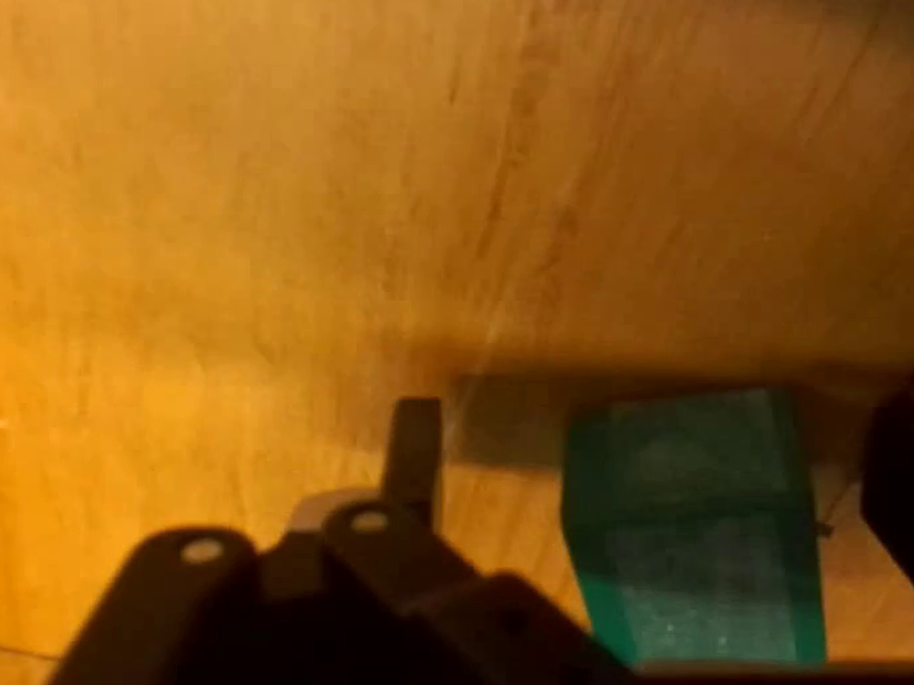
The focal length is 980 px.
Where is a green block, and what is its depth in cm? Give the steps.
Location: (704, 531)
Edge pixels: (566, 541), (815, 524)
Apparent size = √((815 − 566)² + (541 − 524)²) = 250 px
Real size ≈ 3.7 cm
Distance = focal length × real size ÷ apparent size = 980 × 3.7 ÷ 250 = 14.5 cm
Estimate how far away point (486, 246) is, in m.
0.157
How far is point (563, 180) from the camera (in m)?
0.149
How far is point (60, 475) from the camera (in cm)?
19.9
